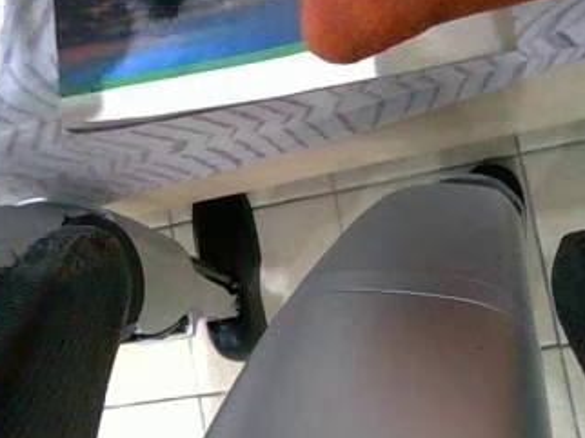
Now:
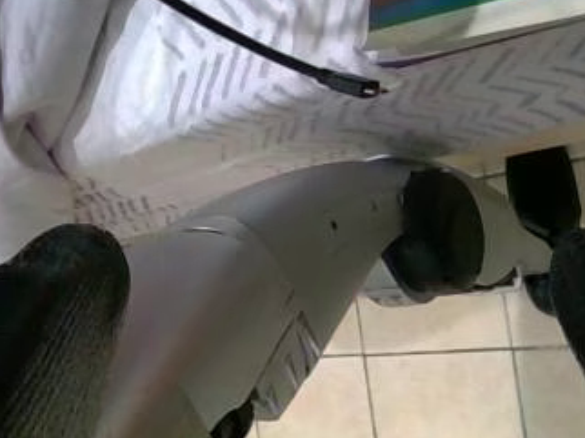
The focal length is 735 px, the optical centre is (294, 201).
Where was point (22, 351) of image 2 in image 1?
on the gripper
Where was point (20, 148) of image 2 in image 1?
out of view
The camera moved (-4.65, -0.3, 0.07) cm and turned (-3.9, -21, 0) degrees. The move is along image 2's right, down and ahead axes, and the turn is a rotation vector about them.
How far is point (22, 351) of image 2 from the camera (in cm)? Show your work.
Same point in image 1: it moves with the camera, so can't triangulate
Depth ≈ 6.9 cm
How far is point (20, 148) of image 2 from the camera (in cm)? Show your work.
Same point in image 1: out of view, so can't triangulate
Depth ≈ 48.0 cm
